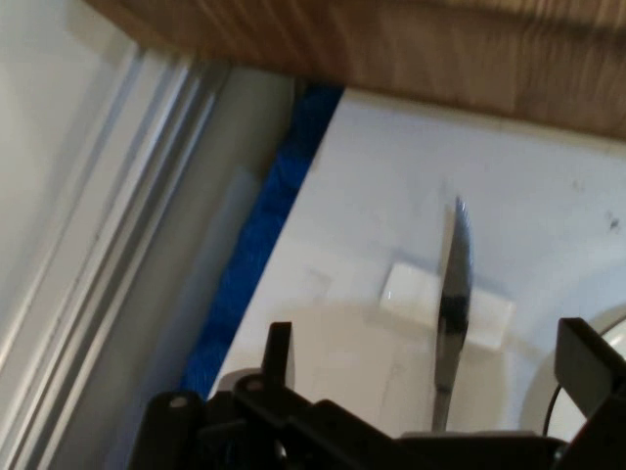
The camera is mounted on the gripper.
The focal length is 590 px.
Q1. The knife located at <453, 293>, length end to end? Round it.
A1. Roughly 14 centimetres.

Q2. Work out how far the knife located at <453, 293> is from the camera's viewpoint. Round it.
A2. I'd estimate 36 centimetres.

